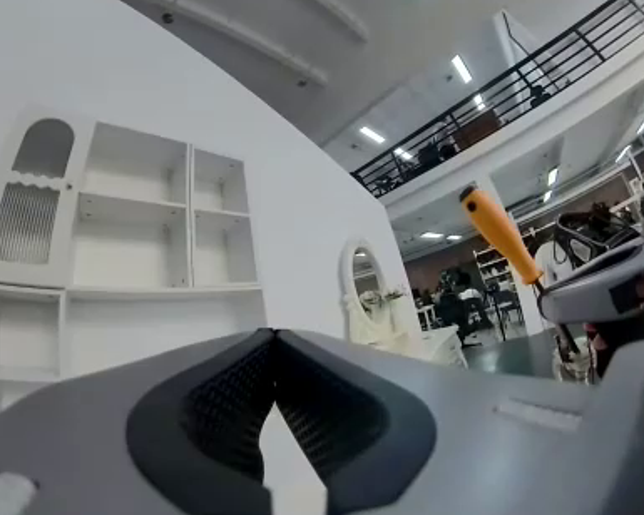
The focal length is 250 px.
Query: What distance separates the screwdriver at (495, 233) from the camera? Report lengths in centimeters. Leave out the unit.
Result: 18.9
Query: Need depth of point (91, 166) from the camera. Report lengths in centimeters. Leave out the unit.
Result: 72.7
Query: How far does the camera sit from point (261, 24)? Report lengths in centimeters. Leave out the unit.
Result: 327.2
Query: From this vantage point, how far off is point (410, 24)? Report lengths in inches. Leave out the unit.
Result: 142.6
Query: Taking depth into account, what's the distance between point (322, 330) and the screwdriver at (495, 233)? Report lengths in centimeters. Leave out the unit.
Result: 135.6
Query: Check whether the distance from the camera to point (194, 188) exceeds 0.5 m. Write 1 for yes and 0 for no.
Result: 1
